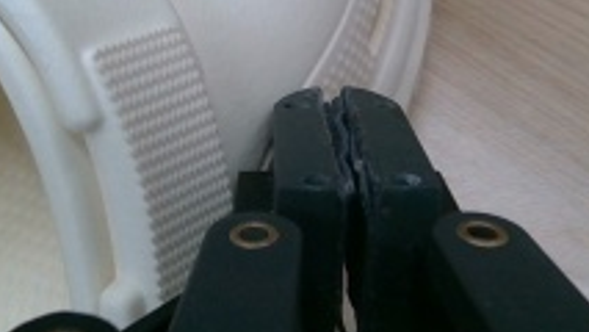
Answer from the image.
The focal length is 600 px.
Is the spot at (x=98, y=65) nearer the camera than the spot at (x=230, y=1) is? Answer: yes
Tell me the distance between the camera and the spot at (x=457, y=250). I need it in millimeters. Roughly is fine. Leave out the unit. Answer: 70
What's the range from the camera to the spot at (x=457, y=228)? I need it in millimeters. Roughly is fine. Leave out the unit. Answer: 75
